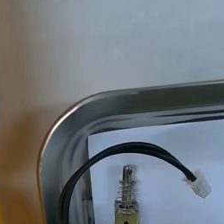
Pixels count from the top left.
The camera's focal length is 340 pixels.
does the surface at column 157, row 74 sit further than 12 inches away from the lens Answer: no
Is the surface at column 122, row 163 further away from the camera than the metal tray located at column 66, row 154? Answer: yes
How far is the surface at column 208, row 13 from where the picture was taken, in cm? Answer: 19.1 centimetres
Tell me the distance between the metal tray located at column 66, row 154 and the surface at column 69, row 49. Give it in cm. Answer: 5.6 centimetres
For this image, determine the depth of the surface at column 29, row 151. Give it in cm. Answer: 18.5 centimetres
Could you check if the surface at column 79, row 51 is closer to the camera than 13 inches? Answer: yes
